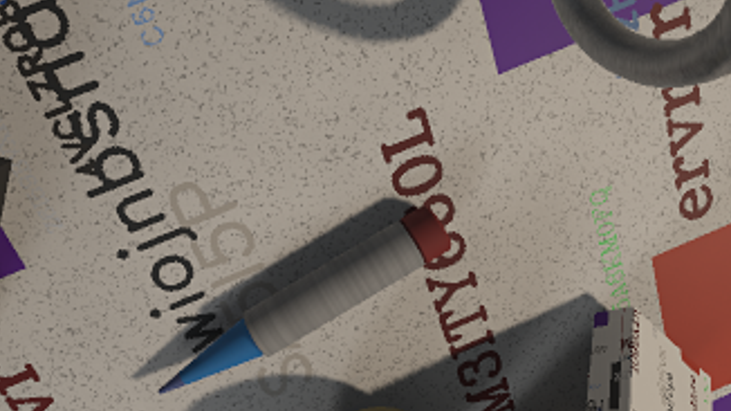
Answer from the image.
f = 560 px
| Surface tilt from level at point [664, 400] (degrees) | 44 |
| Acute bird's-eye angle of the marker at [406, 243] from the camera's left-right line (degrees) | 28 |
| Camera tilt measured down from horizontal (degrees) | 69 |
